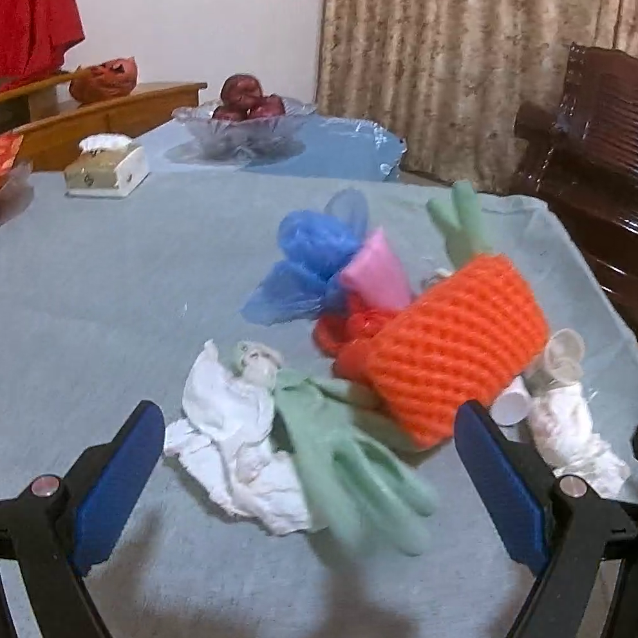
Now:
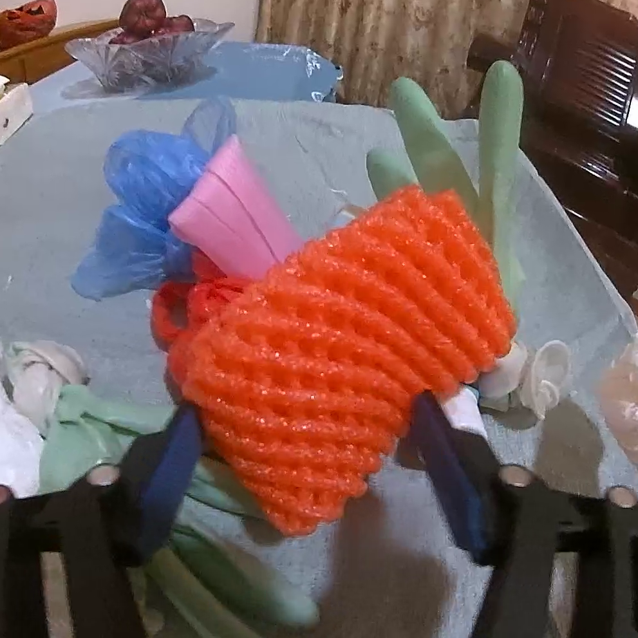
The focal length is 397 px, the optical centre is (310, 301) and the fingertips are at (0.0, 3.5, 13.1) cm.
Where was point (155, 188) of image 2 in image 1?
[320, 251]
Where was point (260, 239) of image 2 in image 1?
[395, 287]
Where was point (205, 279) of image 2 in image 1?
[358, 311]
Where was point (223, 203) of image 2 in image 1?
[376, 263]
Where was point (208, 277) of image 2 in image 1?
[360, 309]
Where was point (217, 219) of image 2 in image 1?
[372, 273]
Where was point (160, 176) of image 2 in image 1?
[325, 243]
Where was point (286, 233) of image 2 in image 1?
[405, 284]
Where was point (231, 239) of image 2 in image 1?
[379, 286]
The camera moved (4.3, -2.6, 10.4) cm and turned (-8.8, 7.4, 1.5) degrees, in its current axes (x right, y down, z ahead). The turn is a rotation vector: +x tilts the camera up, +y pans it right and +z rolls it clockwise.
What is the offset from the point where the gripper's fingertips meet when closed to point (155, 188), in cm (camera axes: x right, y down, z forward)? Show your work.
Match in image 1: (320, 251)
Lens distortion: too large to triangulate
Estimated depth ~ 17.2 cm
Right of the camera ~ -7.4 cm
Down from the camera ~ -5.3 cm
Offset = (right, down, depth) - fingertips = (-7.4, -5.3, 17.2) - (0.0, 3.5, 13.1) = (-7.4, -8.8, 4.1) cm
If I closed now, would that point be between the fingertips? no
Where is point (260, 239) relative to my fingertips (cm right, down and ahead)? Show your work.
Match in image 1: (395, 287)
Lens distortion: small
Corrected for the turn = (395, 287) rotated by (8.8, -7.4, -1.5) degrees = (342, 224)
Disparity in x = 342 - 260 = 82 px
Pixels from centre = 342 - 310 = 32 px
Depth = (focal length * move right - pixels from centre * move ahead) / disparity = (397 * 4.3 - 32 * 10.4) / 82 = (1707.1 - 332.8) / 82 = 1374.3 / 82 = 16.8 cm
Right of the camera = (x - centre x) * depth / focal length = (260 - 310) * 16.8 / 397 = -2.1 cm
Down from the camera = (y - centre y) * depth / focal length = (239 - 301) * 16.8 / 397 = -2.6 cm
Offset = (right, down, depth) - fingertips = (-2.1, -2.6, 16.8) - (0.0, 3.5, 13.1) = (-2.1, -6.1, 3.7) cm
If I closed now, would that point be between the fingertips? no
